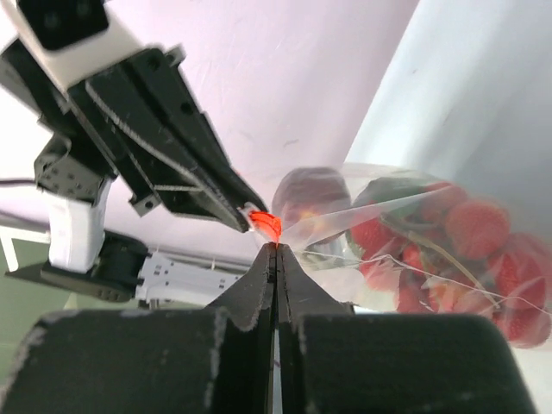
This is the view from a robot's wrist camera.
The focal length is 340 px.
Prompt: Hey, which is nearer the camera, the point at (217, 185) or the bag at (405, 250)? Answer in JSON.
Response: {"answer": "point at (217, 185)"}

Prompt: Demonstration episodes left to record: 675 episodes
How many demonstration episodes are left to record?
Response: 675 episodes

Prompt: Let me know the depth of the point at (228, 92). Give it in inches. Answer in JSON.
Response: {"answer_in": 26.8}

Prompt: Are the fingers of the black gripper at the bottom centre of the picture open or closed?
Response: The fingers of the gripper are closed.

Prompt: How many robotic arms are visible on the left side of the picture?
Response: There is one robotic arm visible on the left side.

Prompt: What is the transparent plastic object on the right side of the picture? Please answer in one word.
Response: Bag

